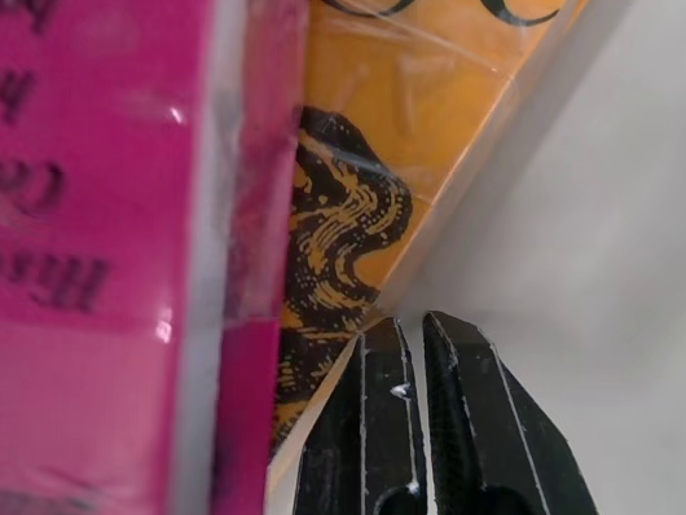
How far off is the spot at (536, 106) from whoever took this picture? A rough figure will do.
The spot at (536, 106) sits about 4 in away.
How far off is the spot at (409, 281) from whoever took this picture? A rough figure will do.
The spot at (409, 281) sits about 4 in away.
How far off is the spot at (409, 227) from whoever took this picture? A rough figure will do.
The spot at (409, 227) sits about 3 in away.
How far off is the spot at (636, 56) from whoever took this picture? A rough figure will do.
The spot at (636, 56) sits about 4 in away.
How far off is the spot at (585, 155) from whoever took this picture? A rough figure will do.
The spot at (585, 155) sits about 4 in away.
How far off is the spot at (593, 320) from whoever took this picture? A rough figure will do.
The spot at (593, 320) sits about 4 in away.
